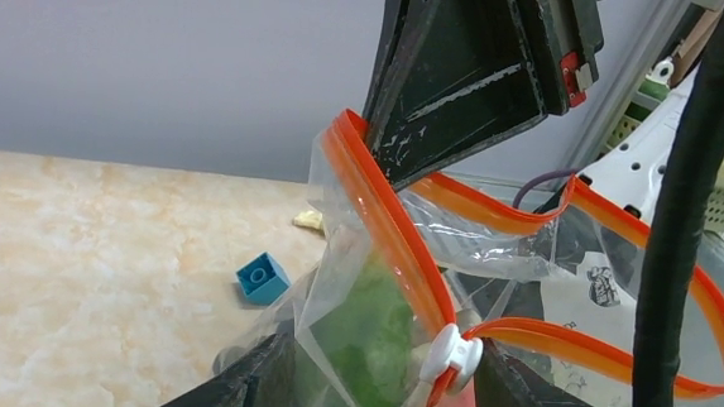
- left or right from the jaws to the blue block: Left.
- forward distance from the jaw tips along the tool axis to the blue block: 20.7 cm.
- depth of the white slider at column 454, row 350: 13.5 cm.
- the white slider at column 454, row 350 left or right of hand: Right.
